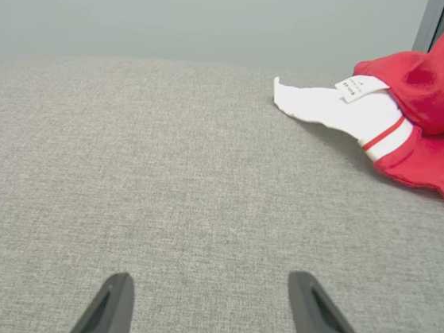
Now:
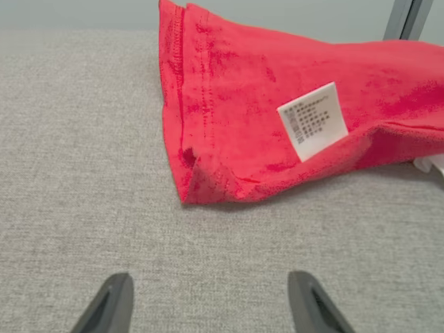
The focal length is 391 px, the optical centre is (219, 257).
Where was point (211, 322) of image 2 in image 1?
[251, 297]
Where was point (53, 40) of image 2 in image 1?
[108, 66]
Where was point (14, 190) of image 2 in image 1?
[86, 187]
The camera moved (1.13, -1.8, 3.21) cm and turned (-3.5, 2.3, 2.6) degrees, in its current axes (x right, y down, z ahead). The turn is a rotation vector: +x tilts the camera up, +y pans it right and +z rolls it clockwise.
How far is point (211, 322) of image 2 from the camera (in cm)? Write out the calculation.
In image 1: (251, 297)
Lens distortion: small
Without the rotation = (251, 297) rotated by (3.5, -2.3, -2.6) degrees = (236, 272)
Disparity in y = 272 - 322 = -50 px
Pixels from centre = 272 - 257 = 15 px
Depth = (focal length × move down - pixels from centre × move ahead) / disparity = (391 × (-1.8) - 15 × 3.21) / (-50) = (-703.8 - 48.15) / (-50) = -751.95 / (-50) = 15.0 cm
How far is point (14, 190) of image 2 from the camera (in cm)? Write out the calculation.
In image 1: (86, 187)
Lens distortion: small
Without the rotation = (86, 187) rotated by (3.5, -2.3, -2.6) degrees = (63, 167)
Disparity in x = 63 - 14 = 49 px
Pixels from centre = 63 - 219 = -156 px
Depth = (focal length × move right - pixels from centre × move ahead) / disparity = (391 × 1.13 - (-156) × 3.21) / 49 = (441.83 - (-500.76)) / 49 = 942.59 / 49 = 19.2 cm
